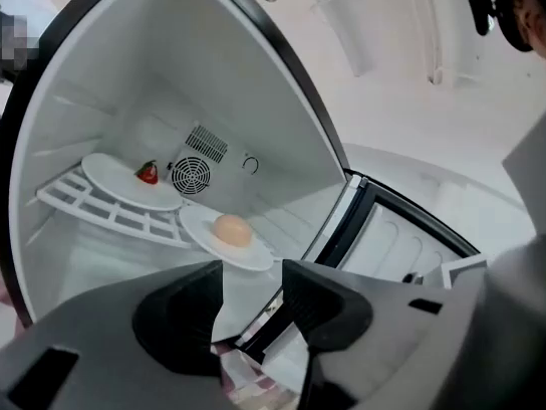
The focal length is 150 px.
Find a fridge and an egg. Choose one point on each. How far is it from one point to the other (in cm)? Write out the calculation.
Fridge: at (164, 64), depth ~ 16.2 cm
Egg: at (230, 229), depth ~ 19.7 cm
Offset in the image plane ~ 25.3 cm
Depth offset = 19.7 - 16.2 = 3.5 cm
Straight-line distance = sqrt(offset in the image plane**2 + depth offset**2) = sqrt(25.3**2 + 3.5**2) = 25.5 cm
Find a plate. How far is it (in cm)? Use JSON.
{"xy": [146, 193], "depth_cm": 18.3}
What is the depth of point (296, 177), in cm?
33.3
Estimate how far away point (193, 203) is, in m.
0.287
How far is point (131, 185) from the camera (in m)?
0.173
